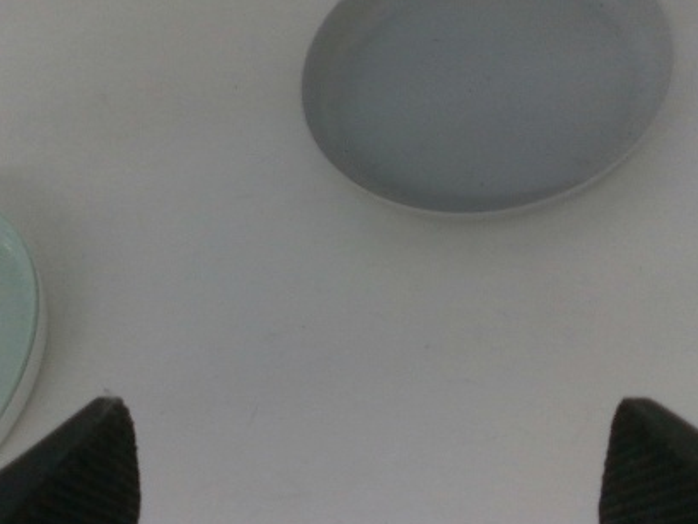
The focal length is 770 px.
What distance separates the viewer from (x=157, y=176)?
433mm

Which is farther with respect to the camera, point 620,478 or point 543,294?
point 543,294

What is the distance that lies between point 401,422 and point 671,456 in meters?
0.246

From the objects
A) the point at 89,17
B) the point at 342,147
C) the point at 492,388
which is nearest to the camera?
the point at 492,388

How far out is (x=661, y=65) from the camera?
0.378 meters

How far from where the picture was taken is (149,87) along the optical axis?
46.8 centimetres

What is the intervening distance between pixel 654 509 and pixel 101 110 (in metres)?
0.430

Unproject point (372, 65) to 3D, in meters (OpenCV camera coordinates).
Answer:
(0.013, -0.110, 0.431)

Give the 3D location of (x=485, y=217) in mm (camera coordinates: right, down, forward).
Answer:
(63, -21, 359)

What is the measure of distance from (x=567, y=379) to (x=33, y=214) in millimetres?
302

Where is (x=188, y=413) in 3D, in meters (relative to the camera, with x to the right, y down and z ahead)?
(-0.075, 0.071, 0.359)

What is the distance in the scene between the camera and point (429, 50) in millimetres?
429

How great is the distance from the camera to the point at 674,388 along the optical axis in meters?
0.325

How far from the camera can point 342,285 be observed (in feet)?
1.233

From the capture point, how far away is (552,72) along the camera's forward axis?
405 millimetres

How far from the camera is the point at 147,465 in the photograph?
0.351 metres

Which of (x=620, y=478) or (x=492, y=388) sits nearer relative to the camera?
(x=620, y=478)

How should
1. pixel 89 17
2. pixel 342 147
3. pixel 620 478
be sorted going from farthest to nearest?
pixel 89 17
pixel 342 147
pixel 620 478

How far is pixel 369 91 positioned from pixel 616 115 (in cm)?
12.9

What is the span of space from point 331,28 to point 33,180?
195mm

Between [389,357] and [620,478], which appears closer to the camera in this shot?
[620,478]

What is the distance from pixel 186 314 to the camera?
0.385 meters

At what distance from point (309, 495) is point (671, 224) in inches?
7.96
